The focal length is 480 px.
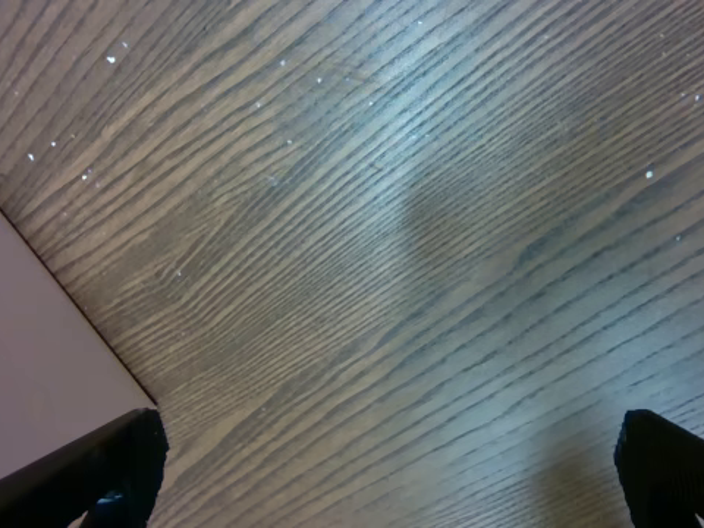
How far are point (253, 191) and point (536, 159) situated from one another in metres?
0.13

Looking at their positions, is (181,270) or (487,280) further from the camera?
(181,270)

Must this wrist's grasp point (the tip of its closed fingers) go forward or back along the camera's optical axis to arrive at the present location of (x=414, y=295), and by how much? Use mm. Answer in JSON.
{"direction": "forward", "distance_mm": 137}

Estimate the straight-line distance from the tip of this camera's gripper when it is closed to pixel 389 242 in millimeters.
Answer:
141

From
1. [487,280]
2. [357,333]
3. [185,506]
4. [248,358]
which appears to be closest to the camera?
[487,280]

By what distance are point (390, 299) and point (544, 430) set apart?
102 mm

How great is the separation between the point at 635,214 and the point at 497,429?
0.408 ft

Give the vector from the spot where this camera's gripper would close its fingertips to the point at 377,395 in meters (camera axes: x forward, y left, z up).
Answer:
(0.159, -0.008, -0.035)

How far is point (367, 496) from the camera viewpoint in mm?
275

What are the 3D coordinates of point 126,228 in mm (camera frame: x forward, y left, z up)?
(266, 121, 20)

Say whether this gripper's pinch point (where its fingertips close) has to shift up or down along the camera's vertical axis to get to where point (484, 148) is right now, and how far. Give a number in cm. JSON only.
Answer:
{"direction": "up", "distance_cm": 8.5}

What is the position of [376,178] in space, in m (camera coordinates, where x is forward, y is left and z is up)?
(0.221, -0.012, 0.040)

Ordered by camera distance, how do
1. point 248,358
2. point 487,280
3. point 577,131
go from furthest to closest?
point 248,358
point 487,280
point 577,131

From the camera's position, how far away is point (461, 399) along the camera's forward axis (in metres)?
0.24

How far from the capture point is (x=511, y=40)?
19.0 cm

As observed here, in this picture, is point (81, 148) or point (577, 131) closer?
point (577, 131)

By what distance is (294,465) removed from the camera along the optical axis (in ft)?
0.93

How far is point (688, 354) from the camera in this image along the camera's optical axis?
0.20 m

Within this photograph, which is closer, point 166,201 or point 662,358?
point 662,358

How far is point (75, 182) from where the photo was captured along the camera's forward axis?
0.873 feet

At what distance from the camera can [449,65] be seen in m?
0.20

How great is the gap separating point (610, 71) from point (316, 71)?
12.4cm

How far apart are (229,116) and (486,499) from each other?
9.43 inches

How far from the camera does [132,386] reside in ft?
0.96

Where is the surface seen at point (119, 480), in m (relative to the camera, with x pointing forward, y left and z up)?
(0.084, 0.040, -0.037)

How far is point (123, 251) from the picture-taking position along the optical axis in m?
0.27

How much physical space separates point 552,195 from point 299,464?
0.20m
